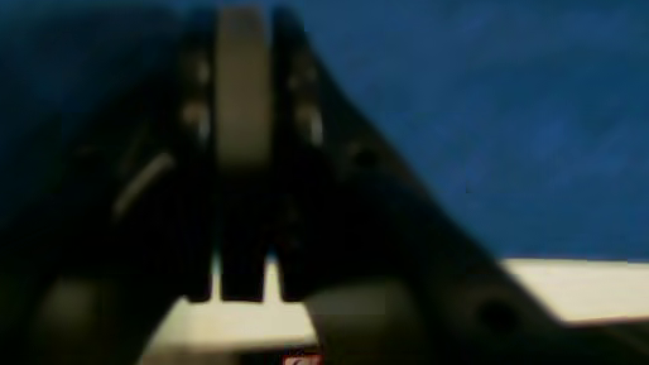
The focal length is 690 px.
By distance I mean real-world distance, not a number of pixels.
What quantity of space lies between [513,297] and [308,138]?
33 mm

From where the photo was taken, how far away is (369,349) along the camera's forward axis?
8.3 centimetres

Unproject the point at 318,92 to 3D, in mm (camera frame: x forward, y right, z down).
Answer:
(97, -1, -13)

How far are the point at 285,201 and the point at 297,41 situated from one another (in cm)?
2.5

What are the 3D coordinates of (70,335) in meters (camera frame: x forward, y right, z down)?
(0.069, -0.026, 0.015)

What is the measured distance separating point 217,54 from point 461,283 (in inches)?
2.05

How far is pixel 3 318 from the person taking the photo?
0.201 feet

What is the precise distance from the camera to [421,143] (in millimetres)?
144

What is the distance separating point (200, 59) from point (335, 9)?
37 mm

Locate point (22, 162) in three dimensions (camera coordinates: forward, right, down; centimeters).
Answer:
(11.4, -5.3, -0.3)

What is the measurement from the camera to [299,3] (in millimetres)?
126

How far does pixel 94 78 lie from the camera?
0.377 ft

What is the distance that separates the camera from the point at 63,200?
76mm

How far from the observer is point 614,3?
147 millimetres

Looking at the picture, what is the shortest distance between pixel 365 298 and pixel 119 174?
32 mm

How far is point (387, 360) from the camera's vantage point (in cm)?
7.9

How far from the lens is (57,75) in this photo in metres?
0.11
